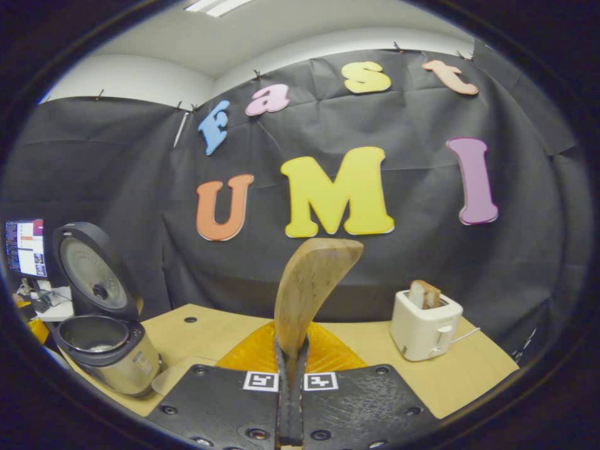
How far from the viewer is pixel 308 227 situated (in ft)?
2.244

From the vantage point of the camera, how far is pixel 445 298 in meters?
0.388

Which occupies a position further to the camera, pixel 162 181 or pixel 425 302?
pixel 162 181

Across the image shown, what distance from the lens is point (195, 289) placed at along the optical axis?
2.982 feet

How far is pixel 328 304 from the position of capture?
2.117ft

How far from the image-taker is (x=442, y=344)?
1.001 ft

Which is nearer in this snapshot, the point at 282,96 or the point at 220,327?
the point at 220,327

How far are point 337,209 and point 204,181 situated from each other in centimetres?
70.9

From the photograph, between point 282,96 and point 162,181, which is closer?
point 282,96

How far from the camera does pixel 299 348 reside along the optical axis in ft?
0.305

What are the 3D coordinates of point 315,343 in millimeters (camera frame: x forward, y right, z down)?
(99, 10, 76)

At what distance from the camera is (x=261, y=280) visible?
737 millimetres

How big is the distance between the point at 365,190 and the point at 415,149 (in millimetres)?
240

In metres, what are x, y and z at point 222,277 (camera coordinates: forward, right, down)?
(0.819, -0.335, 0.250)

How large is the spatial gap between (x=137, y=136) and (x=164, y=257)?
0.929 metres

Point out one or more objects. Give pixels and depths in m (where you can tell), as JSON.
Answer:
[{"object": "cooker", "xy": [107, 350]}, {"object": "wooden spoon", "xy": [311, 287]}, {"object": "table", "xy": [472, 375]}, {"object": "white toaster", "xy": [425, 325], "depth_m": 0.321}]

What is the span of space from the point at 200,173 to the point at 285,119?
1.806ft

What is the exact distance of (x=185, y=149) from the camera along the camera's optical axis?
1073 mm
